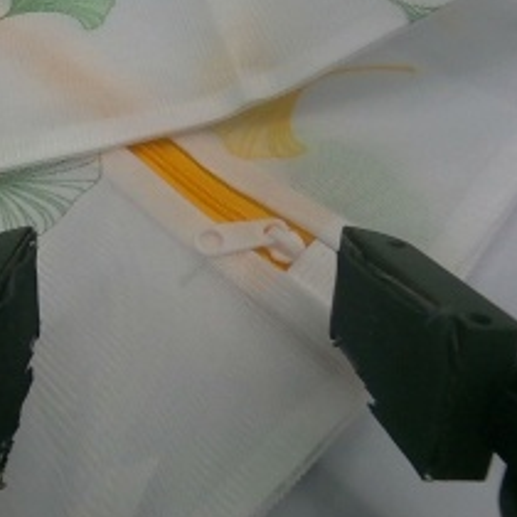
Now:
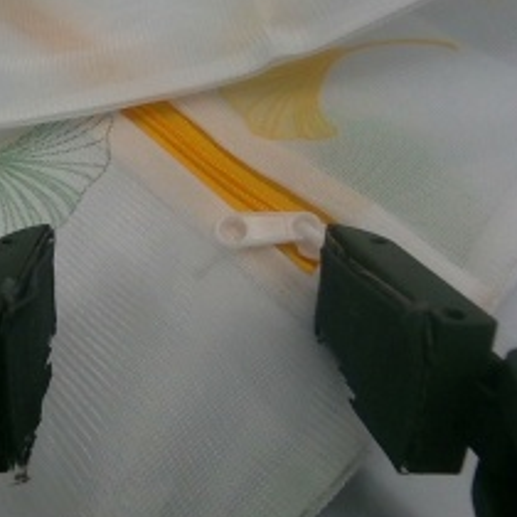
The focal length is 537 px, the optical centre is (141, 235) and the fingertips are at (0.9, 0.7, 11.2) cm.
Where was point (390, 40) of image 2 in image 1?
[354, 68]
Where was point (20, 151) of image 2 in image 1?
[22, 172]
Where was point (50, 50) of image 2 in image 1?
[39, 90]
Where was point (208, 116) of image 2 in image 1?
[189, 139]
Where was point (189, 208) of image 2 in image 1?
[172, 220]
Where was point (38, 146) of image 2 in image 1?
[37, 167]
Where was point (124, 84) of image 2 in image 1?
[109, 121]
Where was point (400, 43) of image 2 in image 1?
[363, 70]
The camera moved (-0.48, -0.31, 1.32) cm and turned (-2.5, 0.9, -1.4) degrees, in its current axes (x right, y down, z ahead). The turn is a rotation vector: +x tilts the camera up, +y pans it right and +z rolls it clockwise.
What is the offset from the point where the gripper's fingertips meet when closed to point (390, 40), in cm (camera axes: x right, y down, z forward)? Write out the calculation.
Same point in image 1: (354, 68)
Lens distortion: small
Without the rotation = (354, 68) rotated by (2.5, -0.9, 1.4) degrees = (352, 48)
Shift in x = 352 - 390 = -38 px
Pixels from centre = 352 - 141 = 211 px
Depth = (focal length × move right - pixels from centre × move ahead) / shift = (537 × (-0.48) - 211 × 1.32) / (-38) = (-257.76 - 278.52) / (-38) = -536.28 / (-38) = 14.1 cm
Right of the camera = (x - centre x) × depth / focal length = (390 - 141) × 14.1 / 537 = 6.5 cm
Down from the camera = (y - centre y) × depth / focal length = (40 - 235) × 14.1 / 537 = -5.1 cm
Offset = (right, down, depth) - fingertips = (6.5, -5.1, 14.1) - (0.9, 0.7, 11.2) = (5.6, -5.8, 2.9) cm
Between the fingers? no
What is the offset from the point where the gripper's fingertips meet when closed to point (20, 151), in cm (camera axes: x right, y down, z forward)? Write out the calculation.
Same point in image 1: (22, 172)
Lens distortion: small
Without the rotation = (22, 172) rotated by (2.5, -0.9, 1.4) degrees = (14, 145)
Shift in x = 14 - 20 = -6 px, too small to triangulate
Depth ≈ 13.4 cm
Right of the camera = (x - centre x) × depth / focal length = (20 - 141) × 13.4 / 537 = -3.0 cm
Down from the camera = (y - centre y) × depth / focal length = (151 - 235) × 13.4 / 537 = -2.1 cm
Offset = (right, down, depth) - fingertips = (-3.0, -2.1, 13.4) - (0.9, 0.7, 11.2) = (-3.9, -2.8, 2.2) cm
Between the fingers? no
